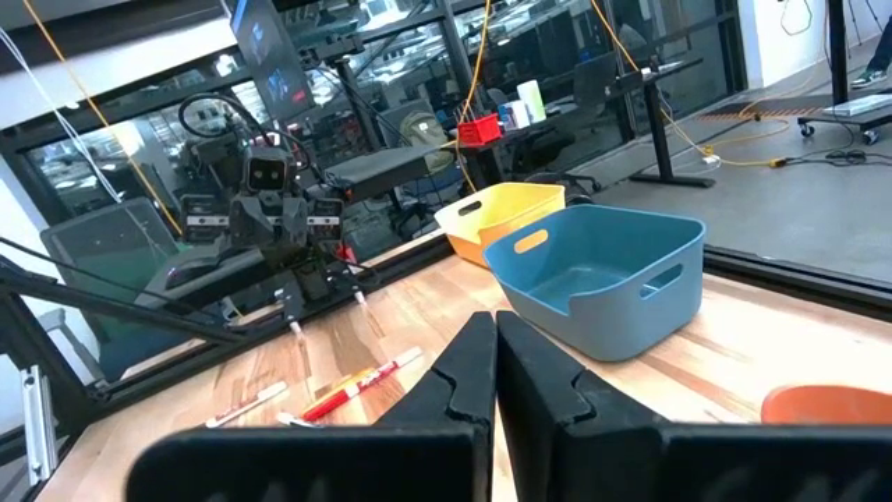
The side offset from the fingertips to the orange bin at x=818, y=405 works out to 0.16 m to the right.
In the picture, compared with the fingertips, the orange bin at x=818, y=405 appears lower.
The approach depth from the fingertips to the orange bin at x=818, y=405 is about 0.07 m.
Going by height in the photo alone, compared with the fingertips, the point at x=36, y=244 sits higher.
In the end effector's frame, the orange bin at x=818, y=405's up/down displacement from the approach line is 0.08 m down.
